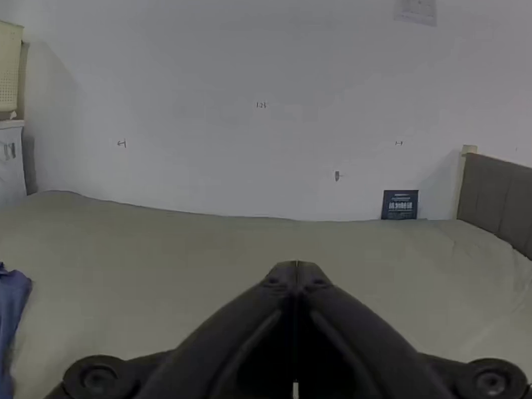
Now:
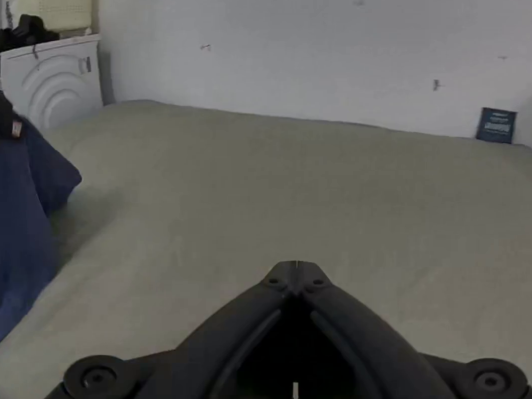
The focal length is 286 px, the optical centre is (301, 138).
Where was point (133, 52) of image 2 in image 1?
[54, 141]
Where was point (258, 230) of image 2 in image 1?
[169, 332]
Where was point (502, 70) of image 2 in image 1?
[399, 154]
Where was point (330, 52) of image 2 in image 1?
[235, 151]
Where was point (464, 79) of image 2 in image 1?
[363, 167]
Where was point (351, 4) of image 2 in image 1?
[254, 106]
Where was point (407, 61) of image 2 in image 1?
[307, 157]
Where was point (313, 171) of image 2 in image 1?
[218, 273]
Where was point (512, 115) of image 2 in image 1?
[414, 193]
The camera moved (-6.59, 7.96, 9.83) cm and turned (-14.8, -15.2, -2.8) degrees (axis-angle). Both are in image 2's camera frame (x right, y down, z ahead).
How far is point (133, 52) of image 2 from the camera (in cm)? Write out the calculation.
Match in image 1: (54, 141)
Lens distortion: too large to triangulate
Depth ≈ 125.4 cm
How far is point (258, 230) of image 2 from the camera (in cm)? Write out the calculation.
Match in image 1: (169, 332)
Lens distortion: too large to triangulate
Depth ≈ 47.6 cm
